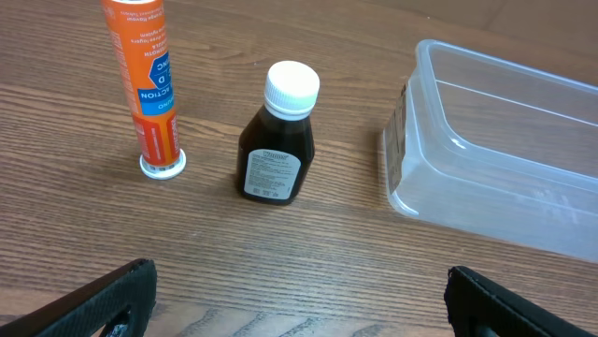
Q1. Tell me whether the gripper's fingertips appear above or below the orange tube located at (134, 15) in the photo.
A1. below

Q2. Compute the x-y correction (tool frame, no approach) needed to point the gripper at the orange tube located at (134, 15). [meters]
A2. left by 0.08 metres, up by 0.07 metres

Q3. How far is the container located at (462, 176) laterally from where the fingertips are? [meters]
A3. right by 0.11 metres

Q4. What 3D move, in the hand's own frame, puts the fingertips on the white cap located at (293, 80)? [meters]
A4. left by 0.00 metres, up by 0.04 metres, forward by 0.10 metres

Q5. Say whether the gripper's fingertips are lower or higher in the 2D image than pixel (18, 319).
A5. higher

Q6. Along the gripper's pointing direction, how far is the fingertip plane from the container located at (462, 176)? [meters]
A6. approximately 0.11 metres

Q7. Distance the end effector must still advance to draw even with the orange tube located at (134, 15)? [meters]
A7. approximately 0.08 metres

